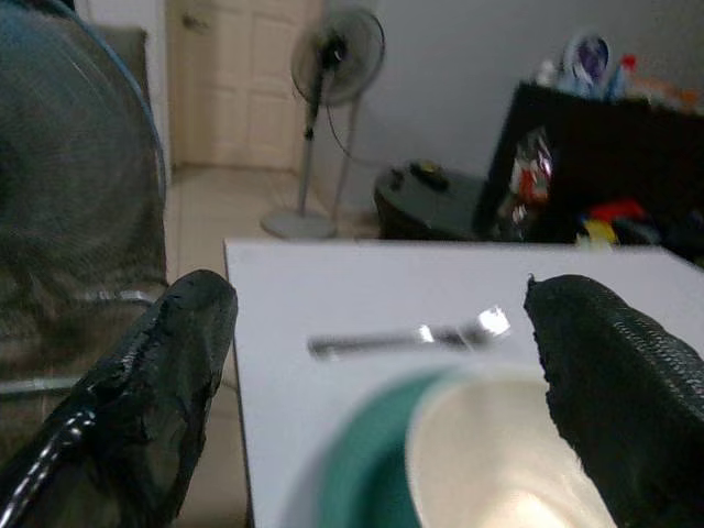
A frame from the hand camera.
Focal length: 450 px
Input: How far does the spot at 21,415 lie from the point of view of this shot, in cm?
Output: 58.7
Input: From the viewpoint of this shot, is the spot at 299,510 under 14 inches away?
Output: yep
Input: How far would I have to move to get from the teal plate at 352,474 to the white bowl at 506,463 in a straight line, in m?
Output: 0.084
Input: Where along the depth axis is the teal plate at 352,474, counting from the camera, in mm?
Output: 242
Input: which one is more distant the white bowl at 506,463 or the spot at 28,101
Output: spot at 28,101
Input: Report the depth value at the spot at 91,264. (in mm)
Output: 695
